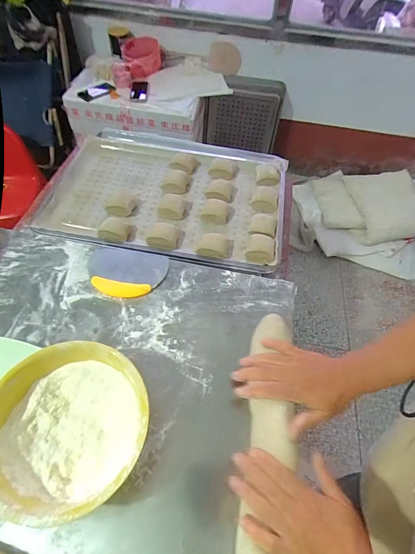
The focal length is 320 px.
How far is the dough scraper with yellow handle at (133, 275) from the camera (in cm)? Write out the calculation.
Edges: (88, 262), (166, 275)
Actual span ≈ 16.0 cm
Span in pixels = √((166 - 88)² + (275 - 262)²) = 79 px
Distance from the camera = focal length · actual span / span in pixels = 320 · 16.0 / 79 = 64.8 cm
